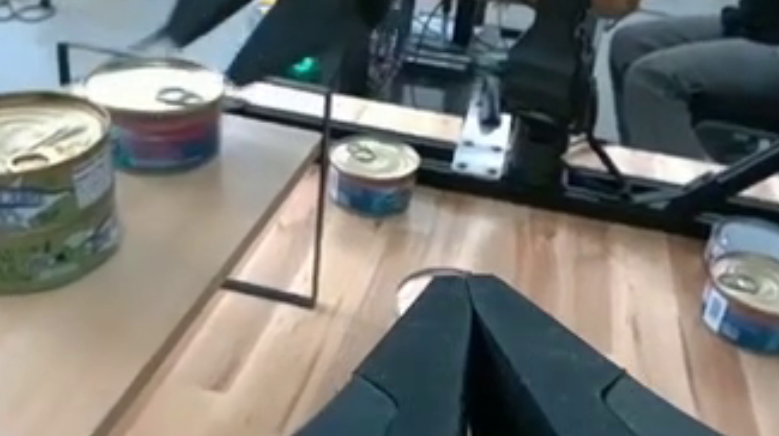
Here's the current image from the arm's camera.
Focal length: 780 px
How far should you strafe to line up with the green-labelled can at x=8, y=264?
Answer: left 19 cm
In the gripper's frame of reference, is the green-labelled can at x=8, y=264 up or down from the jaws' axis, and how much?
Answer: down 10 cm
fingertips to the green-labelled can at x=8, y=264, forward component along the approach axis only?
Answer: 21 cm
